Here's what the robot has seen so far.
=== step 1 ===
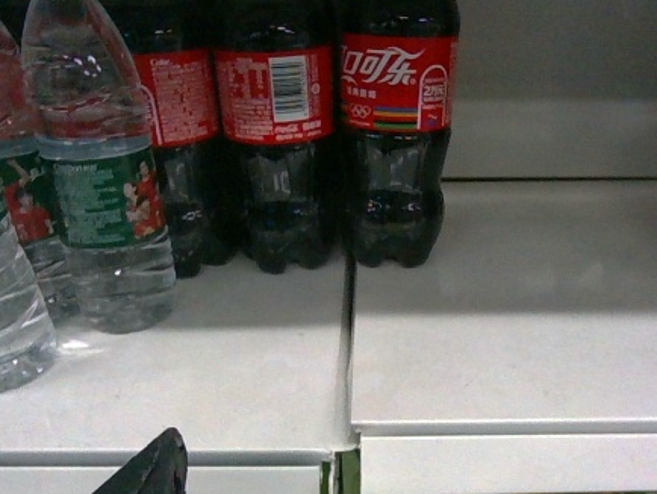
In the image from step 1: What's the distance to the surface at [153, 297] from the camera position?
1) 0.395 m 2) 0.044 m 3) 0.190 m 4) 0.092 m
1
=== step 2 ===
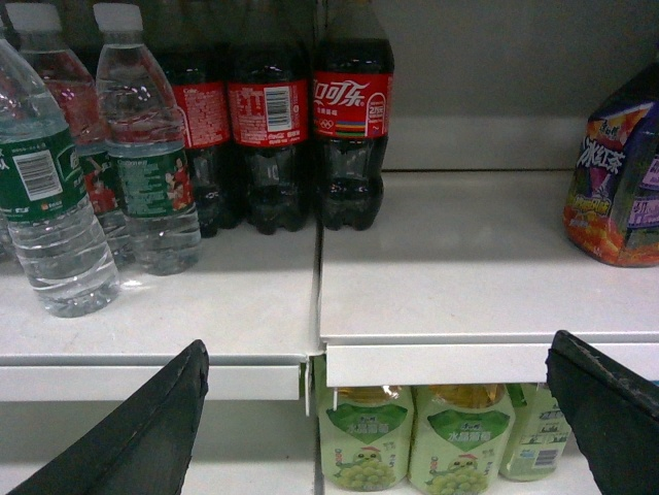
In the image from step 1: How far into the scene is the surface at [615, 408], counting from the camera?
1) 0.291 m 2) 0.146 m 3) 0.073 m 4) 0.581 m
1
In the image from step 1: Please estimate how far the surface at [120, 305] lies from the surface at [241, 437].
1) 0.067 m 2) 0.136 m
2
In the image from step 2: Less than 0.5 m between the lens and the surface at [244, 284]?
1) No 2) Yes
2
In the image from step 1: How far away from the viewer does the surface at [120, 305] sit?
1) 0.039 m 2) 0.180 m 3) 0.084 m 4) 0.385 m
4
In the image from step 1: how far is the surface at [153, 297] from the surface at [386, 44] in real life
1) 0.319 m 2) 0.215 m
2
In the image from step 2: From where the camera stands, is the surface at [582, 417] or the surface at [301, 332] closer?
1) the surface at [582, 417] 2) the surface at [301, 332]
1
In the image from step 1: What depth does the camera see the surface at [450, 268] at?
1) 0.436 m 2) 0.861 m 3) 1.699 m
1
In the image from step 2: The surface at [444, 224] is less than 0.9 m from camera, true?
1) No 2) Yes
2
